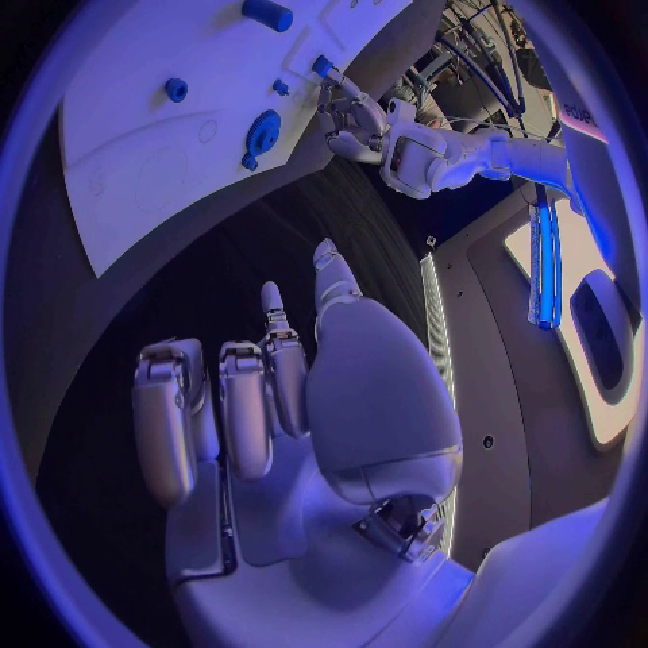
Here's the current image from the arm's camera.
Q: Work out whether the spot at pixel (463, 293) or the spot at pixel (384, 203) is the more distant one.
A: The spot at pixel (384, 203)
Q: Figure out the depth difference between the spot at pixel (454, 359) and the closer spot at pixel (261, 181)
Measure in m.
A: 0.96 meters
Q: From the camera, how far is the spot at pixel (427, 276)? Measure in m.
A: 2.12 meters
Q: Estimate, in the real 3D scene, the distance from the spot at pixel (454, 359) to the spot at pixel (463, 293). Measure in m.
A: 0.65 meters
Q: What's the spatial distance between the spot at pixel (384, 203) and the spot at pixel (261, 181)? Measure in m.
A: 2.29 meters
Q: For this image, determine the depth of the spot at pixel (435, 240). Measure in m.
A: 2.13 meters
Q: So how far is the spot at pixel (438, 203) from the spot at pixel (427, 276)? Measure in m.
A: 0.84 meters
